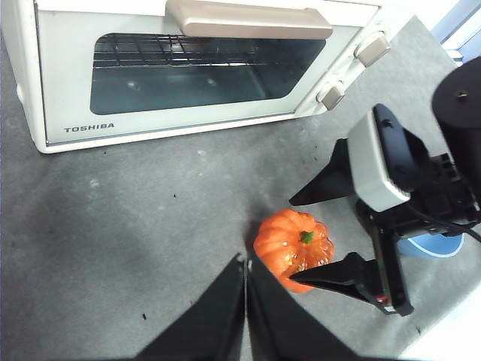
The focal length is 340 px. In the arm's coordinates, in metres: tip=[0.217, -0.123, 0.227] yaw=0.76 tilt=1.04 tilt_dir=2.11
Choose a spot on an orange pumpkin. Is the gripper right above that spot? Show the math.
Orange pumpkin: at (293, 244)
Going straight down, the gripper lands at: (158, 351)
Gap right in the image ≈ 0.108 m
Gap up in the image ≈ 0.093 m
Image right, in the arm's axes = (cos(yaw), sin(yaw)) = (cos(0.76), sin(0.76)) = (0.725, 0.689)
Image up, in the arm's axes = (-sin(yaw), cos(yaw)) = (-0.689, 0.725)
Move = gap right × image right + gap up × image up = 0.108 × (0.725, 0.689) + 0.093 × (-0.689, 0.725) = (0.014, 0.142) m
Target = tip + move = (0.217, -0.123) + (0.014, 0.142) = (0.231, 0.019) m
Distance to move = √(0.014² + 0.142²) = 0.143 m
Lined up (within 0.02 m)? 0.143 ≥ 0.02, so no
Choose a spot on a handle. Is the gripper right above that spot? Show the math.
Handle: at (206, 19)
Going straight down, the gripper lands at: (158, 351)
Gap right in the image ≈ -0.027 m (measured in the arm's xy plane; from this camera angle, the point appears right of the landing spot)
Gap up in the image ≈ 0.159 m
Image right, in the arm's axes = (cos(yaw), sin(yaw)) = (cos(0.76), sin(0.76)) = (0.725, 0.689)
Image up, in the arm's axes = (-sin(yaw), cos(yaw)) = (-0.689, 0.725)
Move = gap right × image right + gap up × image up = -0.027 × (0.725, 0.689) + 0.159 × (-0.689, 0.725) = (-0.129, 0.097) m
Target = tip + move = (0.217, -0.123) + (-0.129, 0.097) = (0.088, -0.026) m
Distance to move = √((-0.129)² + 0.097²) = 0.161 m
Lined up (within 0.02 m)? 0.161 ≥ 0.02, so no
